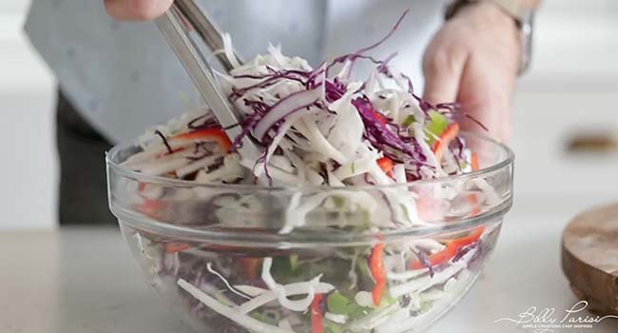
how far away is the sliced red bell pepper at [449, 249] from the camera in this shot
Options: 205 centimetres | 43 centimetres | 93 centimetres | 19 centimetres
93 centimetres
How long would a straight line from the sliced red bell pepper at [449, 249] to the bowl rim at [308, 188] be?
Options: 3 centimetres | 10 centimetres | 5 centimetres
10 centimetres
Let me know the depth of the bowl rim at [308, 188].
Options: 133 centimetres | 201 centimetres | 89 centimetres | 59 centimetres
89 centimetres
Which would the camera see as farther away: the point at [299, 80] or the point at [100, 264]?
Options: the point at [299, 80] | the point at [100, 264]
the point at [100, 264]
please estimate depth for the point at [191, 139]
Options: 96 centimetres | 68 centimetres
96 centimetres
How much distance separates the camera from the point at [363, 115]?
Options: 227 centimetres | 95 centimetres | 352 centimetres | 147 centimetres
95 centimetres
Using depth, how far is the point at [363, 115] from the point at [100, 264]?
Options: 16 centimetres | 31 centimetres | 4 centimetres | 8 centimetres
31 centimetres
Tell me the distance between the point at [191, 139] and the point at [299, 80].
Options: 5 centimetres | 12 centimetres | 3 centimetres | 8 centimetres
8 centimetres
